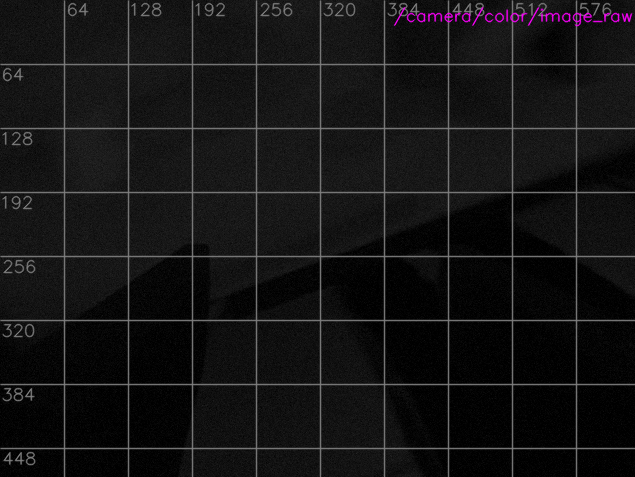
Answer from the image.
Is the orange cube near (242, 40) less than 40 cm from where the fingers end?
yes
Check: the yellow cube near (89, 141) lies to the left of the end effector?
yes
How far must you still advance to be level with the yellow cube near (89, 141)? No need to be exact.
13 cm
